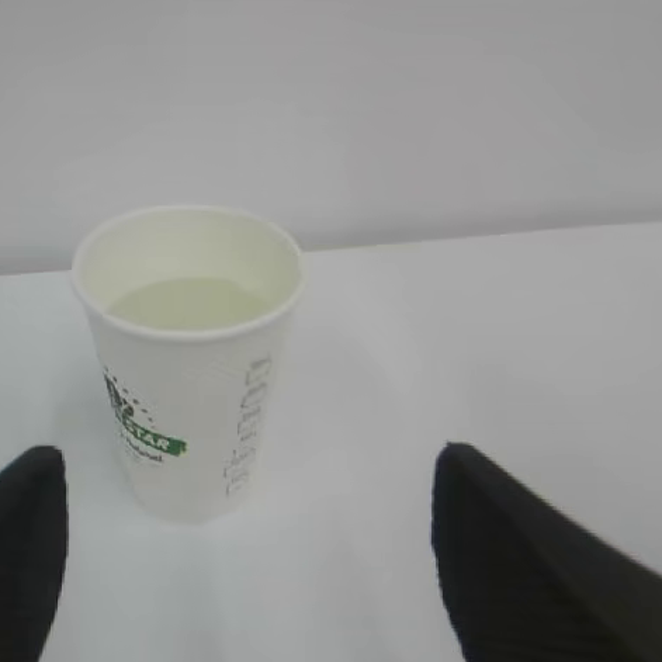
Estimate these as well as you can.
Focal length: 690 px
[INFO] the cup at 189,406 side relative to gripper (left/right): Left.
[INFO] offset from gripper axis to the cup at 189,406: Left by 2 cm, down by 5 cm.
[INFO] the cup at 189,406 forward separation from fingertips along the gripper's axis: 12 cm.
